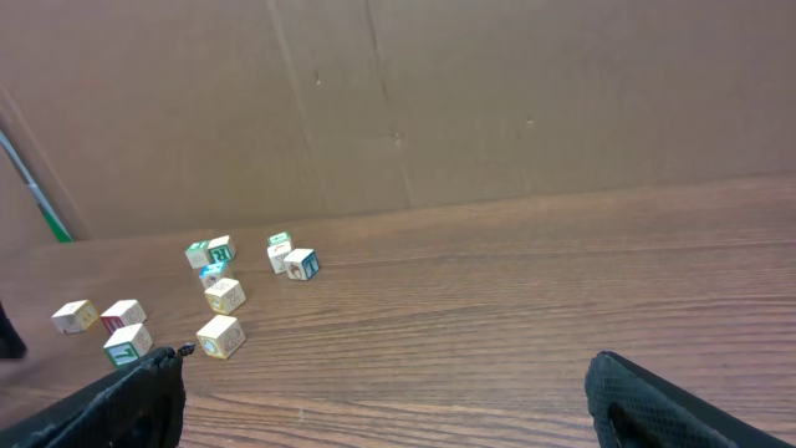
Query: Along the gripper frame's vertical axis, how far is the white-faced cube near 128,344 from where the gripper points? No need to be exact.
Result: Down by 22 cm
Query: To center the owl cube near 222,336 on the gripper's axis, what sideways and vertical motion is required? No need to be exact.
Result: Left by 17 cm, down by 20 cm
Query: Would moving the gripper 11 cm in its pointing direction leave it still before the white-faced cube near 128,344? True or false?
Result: True
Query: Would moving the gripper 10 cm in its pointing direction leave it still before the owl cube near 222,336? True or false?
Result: True
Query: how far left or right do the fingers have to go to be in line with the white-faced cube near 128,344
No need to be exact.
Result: Left by 28 cm
